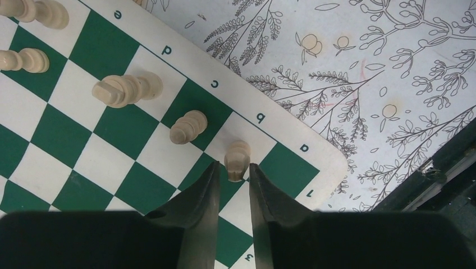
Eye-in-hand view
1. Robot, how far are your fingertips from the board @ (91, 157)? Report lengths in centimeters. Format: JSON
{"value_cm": 11.3}
